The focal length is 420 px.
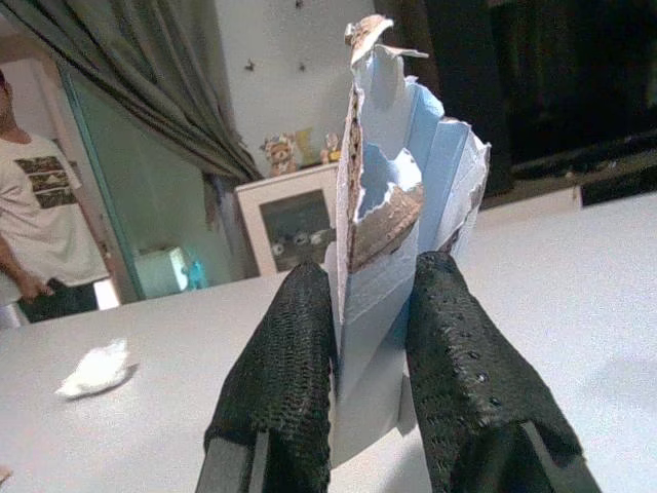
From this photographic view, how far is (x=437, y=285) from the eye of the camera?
0.07 m

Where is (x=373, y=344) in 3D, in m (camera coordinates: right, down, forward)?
(0.008, 0.018, 0.077)

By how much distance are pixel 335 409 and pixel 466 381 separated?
3.3 centimetres

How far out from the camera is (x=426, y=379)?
6.9cm

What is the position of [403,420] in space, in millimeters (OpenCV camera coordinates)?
(18, 43, 101)

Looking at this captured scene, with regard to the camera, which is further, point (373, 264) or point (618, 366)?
point (618, 366)

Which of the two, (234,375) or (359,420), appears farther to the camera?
(359,420)

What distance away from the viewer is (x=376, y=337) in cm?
7.6

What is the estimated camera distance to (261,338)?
0.07 meters

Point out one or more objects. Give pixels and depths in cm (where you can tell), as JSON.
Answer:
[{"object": "carton", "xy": [395, 237], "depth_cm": 6.7}, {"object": "person", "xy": [36, 237]}]

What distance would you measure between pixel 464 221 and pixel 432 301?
0.117ft

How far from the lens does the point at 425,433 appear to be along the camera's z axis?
0.228ft

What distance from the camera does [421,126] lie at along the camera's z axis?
100 mm

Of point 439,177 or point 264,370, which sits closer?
point 264,370

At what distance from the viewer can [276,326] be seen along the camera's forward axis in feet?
0.22

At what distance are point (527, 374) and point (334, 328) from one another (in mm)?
32

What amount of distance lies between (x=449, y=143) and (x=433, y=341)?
5.3 cm

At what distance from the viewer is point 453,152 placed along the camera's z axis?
100 millimetres
